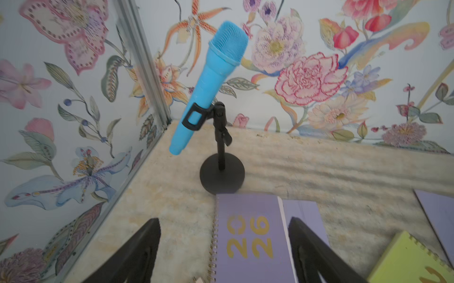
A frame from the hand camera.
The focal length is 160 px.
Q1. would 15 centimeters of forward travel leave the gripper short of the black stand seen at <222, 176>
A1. Yes.

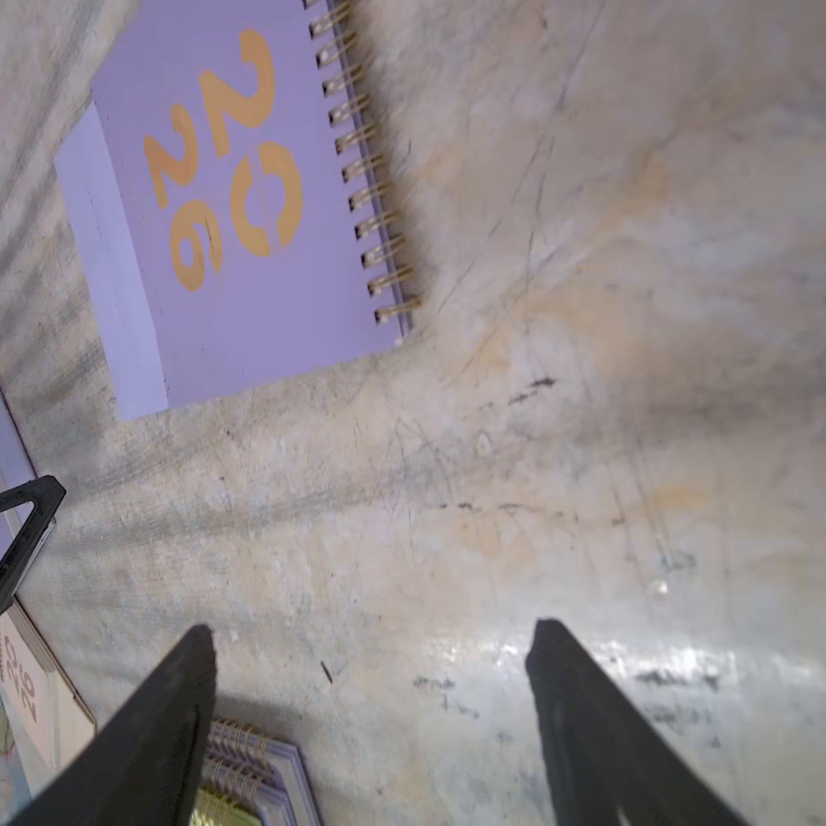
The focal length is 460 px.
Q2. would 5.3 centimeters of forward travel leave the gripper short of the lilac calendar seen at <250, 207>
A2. Yes.

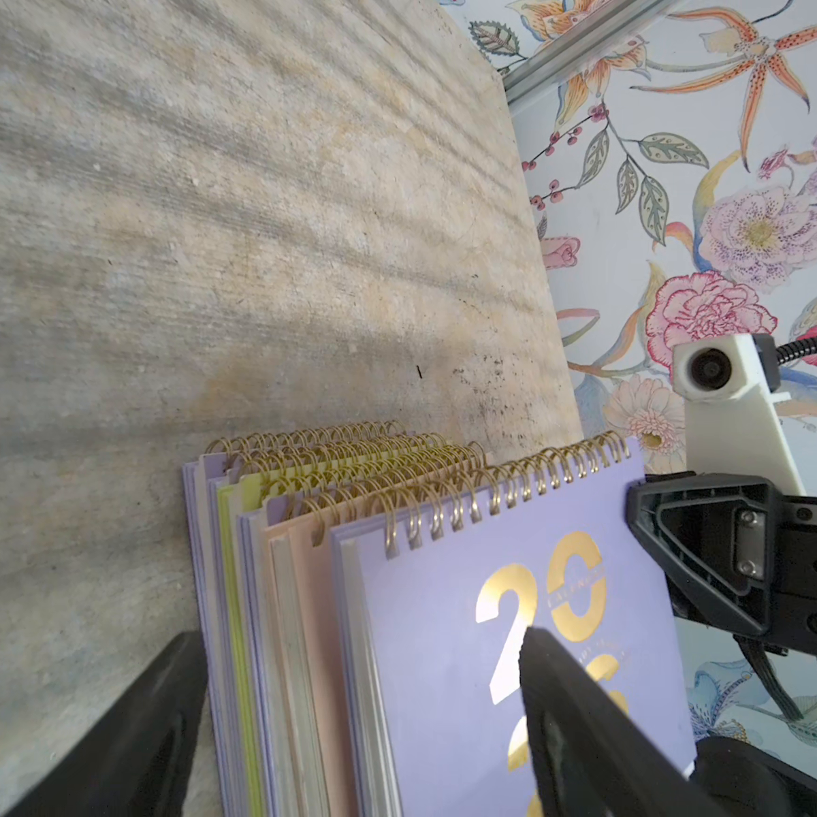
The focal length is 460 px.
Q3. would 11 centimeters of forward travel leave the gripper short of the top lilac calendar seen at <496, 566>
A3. No.

